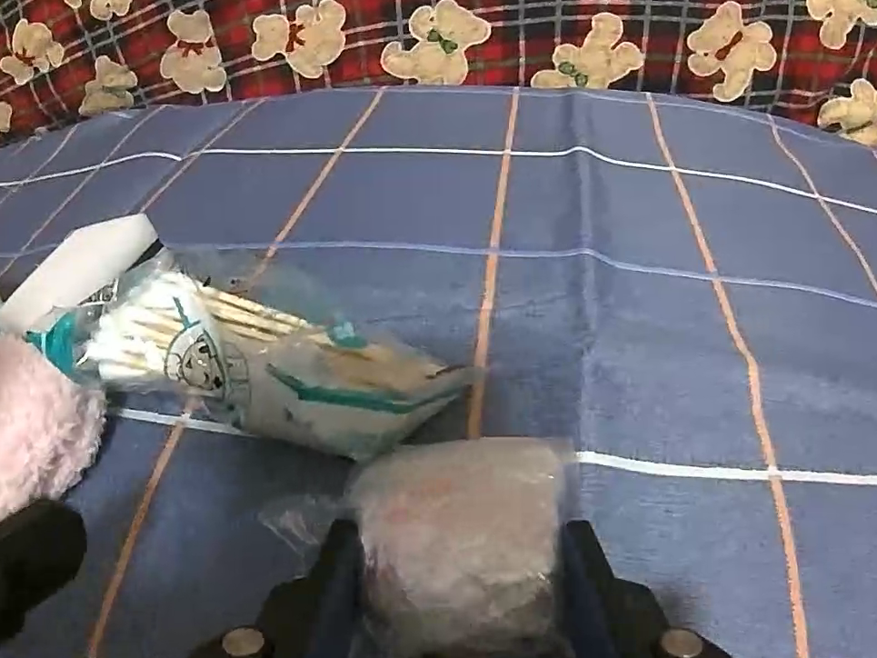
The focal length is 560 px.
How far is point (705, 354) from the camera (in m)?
0.173
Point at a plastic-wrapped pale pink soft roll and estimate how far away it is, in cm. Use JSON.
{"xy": [458, 522], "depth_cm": 11.2}
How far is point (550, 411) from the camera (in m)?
0.159
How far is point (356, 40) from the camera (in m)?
0.329
